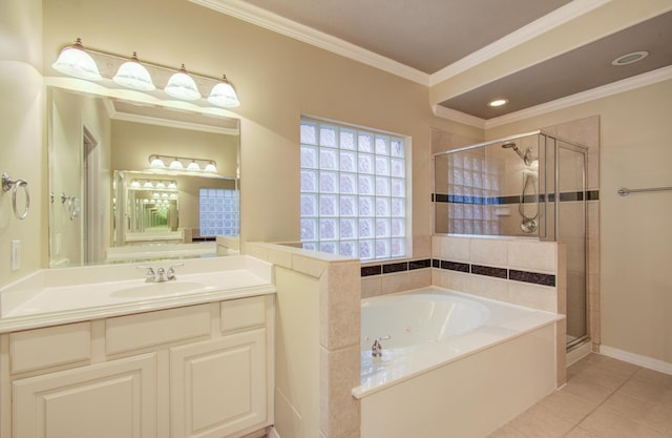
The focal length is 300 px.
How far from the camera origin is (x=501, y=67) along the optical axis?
7.84 feet

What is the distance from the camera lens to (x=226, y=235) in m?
1.96

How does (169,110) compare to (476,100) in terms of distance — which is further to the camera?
(476,100)

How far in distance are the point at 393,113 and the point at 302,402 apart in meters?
2.32

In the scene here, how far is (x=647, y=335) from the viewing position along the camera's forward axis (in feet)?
7.91

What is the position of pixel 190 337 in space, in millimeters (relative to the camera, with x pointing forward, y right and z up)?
(1375, -662, -540)

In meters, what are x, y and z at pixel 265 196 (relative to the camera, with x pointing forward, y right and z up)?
(2.06, -0.48, 0.15)

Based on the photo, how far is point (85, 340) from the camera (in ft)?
3.83

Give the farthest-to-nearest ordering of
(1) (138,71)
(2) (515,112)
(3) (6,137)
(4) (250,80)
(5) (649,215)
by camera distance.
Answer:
(2) (515,112) → (5) (649,215) → (4) (250,80) → (1) (138,71) → (3) (6,137)

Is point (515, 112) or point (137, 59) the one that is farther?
point (515, 112)

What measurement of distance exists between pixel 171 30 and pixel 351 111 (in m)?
1.31

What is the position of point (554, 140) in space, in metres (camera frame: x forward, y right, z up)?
(2.47, 1.79, 0.64)

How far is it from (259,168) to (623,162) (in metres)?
2.96

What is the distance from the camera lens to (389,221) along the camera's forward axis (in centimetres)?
282

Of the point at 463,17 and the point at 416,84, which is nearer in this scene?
the point at 463,17

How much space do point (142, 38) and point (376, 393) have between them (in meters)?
2.18

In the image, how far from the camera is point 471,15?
2035 mm

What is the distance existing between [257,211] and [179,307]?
0.84 m

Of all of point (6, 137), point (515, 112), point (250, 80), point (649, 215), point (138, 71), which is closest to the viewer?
point (6, 137)

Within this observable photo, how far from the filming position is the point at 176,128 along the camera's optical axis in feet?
5.99

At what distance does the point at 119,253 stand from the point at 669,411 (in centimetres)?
341

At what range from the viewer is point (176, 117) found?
5.97 ft

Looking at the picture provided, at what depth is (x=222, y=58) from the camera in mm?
1919
